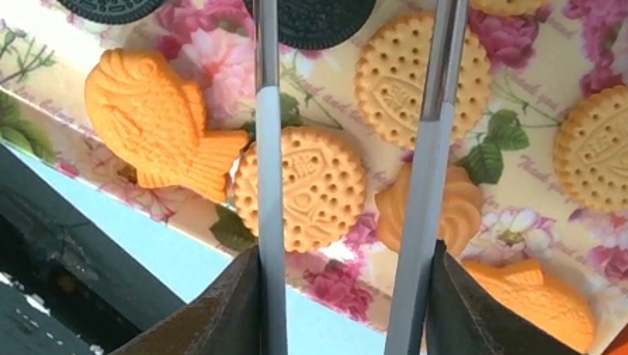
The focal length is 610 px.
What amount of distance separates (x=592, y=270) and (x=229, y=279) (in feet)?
0.605

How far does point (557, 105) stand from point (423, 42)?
61mm

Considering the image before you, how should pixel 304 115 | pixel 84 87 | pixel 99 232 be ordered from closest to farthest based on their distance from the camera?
1. pixel 84 87
2. pixel 304 115
3. pixel 99 232

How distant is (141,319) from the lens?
0.266 m

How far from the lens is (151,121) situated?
20.6cm

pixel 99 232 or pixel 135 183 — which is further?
pixel 99 232

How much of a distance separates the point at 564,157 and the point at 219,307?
160mm

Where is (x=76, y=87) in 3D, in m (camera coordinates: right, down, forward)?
(-0.083, -0.031, 0.219)

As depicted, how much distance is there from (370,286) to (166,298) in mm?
86

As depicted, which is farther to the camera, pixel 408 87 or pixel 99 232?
pixel 99 232

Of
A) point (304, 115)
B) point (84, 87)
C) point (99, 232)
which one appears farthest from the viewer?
point (99, 232)

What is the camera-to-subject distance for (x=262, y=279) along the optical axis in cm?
13.3

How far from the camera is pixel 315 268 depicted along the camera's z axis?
0.239 meters

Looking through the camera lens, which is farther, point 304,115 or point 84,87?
point 304,115

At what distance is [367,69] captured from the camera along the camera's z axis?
8.11 inches

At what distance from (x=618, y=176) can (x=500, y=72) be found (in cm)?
6.0

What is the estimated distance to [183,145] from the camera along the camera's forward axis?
21.1 cm

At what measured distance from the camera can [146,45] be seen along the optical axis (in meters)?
0.214

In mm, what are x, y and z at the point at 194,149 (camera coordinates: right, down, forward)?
(-41, -10, 213)

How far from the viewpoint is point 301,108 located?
0.222m

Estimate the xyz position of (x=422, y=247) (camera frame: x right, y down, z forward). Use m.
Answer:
(0.026, 0.017, 0.143)

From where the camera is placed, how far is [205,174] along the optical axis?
0.218 metres

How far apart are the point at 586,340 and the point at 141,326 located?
189 mm
